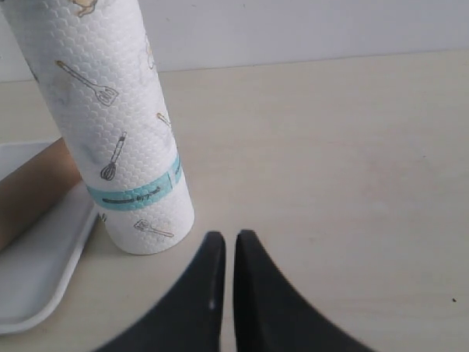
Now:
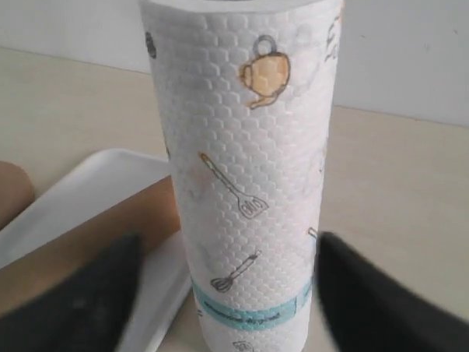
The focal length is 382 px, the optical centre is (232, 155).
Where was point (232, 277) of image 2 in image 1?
[113, 161]
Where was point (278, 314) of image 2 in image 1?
[158, 187]
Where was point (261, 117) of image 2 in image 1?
[89, 23]
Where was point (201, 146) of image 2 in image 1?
[55, 55]
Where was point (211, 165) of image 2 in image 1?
[66, 68]
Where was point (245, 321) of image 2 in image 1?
[135, 199]
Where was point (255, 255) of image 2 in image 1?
[123, 137]
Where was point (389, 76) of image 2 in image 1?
[226, 34]
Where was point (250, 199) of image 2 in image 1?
[103, 89]
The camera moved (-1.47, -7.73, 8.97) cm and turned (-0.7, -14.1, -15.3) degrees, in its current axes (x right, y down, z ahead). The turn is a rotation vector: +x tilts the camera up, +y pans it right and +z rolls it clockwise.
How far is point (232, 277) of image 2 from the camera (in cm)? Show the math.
Match in image 1: (113, 161)
Lens distortion: small
Corrected for the turn = (113, 161) rotated by (0.7, 14.1, 15.3) degrees = (213, 138)
Parallax in y = 138 - 277 = -139 px
Pixels from centre = 138 - 155 = -17 px
Depth = (focal length * move down - pixels from centre * move ahead) / parallax = (382 * (-7.73) - (-17) * 8.97) / (-139) = (-2952.86 - (-152.49)) / (-139) = -2800.37 / (-139) = 20.1 cm
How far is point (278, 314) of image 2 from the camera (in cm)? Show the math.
Match in image 1: (158, 187)
Lens distortion: small
Corrected for the turn = (158, 187) rotated by (0.7, 14.1, 15.3) degrees = (247, 174)
Parallax in y = 174 - 314 = -140 px
Pixels from centre = 174 - 155 = 19 px
Depth = (focal length * move down - pixels from centre * move ahead) / parallax = (382 * (-7.73) - 19 * 8.97) / (-140) = (-2952.86 - 170.43) / (-140) = -3123.29 / (-140) = 22.3 cm
